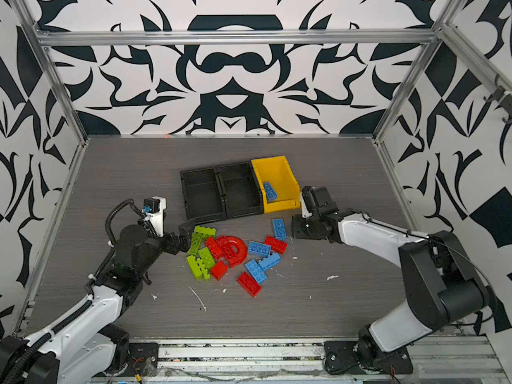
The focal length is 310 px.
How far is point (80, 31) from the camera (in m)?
0.955
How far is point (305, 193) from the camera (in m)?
0.790
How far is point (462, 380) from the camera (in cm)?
73.4
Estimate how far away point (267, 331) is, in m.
0.801
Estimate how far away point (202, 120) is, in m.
1.243
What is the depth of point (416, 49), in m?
1.004
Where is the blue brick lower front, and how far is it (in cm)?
(253, 267), 89.2 cm
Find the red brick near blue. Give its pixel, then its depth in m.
(276, 244), 0.936 m
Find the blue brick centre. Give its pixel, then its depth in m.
(254, 248), 0.930 m
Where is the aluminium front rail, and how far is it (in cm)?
(432, 358), 77.2 cm
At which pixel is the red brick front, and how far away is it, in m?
(245, 280), 0.870 m
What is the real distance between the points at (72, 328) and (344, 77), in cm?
106.8
